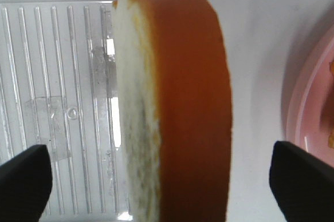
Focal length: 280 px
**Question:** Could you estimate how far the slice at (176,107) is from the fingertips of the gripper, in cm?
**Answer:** 5.5

